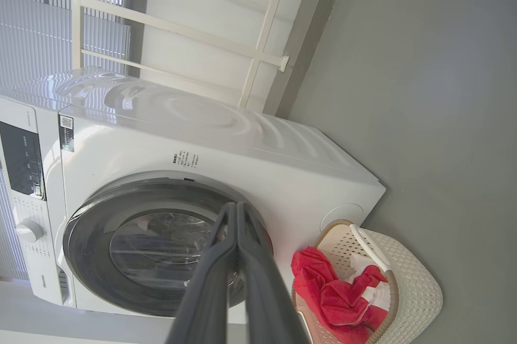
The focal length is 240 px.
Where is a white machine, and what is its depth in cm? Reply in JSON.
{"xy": [130, 154], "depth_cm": 40.3}
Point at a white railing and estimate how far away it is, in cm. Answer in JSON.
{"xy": [239, 48], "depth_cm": 98.0}
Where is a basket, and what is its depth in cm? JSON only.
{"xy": [345, 239], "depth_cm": 49.2}
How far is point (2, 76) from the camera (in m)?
0.990
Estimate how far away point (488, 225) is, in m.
0.326
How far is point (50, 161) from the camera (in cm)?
40.9
